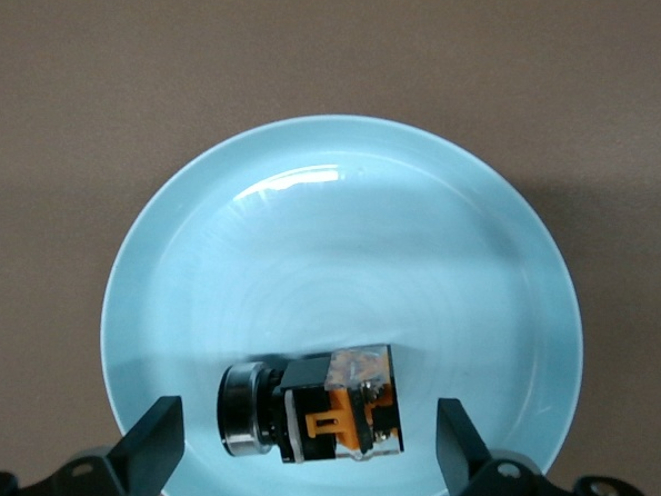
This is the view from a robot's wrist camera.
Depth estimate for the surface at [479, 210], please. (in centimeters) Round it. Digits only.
16
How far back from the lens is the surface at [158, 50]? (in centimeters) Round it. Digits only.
17
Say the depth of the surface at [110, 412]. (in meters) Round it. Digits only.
0.20
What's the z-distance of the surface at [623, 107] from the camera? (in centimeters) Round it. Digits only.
16
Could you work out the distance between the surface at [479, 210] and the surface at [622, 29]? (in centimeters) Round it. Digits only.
8
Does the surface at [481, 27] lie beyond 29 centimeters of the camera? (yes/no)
no
